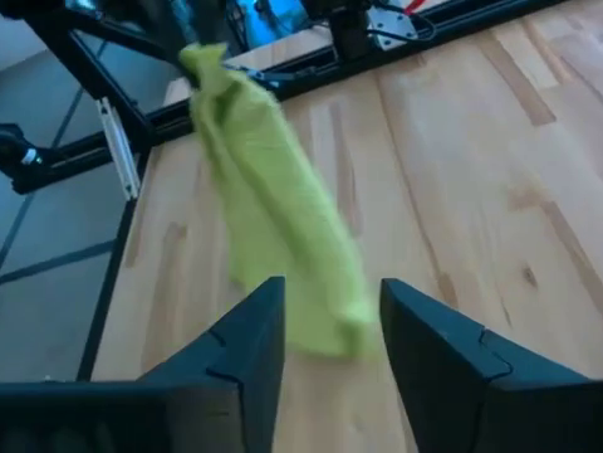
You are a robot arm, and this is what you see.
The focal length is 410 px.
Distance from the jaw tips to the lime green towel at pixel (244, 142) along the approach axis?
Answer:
13.7 cm
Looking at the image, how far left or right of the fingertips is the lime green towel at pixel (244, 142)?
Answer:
4.5 cm left
